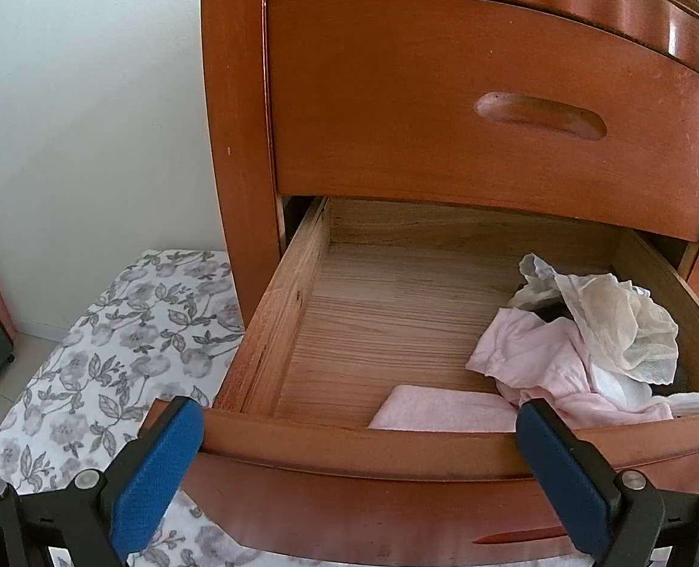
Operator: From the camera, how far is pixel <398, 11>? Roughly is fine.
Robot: 186 mm
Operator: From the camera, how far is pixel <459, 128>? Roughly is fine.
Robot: 227 mm
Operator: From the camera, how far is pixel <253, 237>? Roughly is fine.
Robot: 289 mm
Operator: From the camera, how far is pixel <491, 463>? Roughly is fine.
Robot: 102 mm
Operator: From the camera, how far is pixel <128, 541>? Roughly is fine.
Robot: 54 mm
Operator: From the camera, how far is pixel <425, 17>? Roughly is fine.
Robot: 186 mm
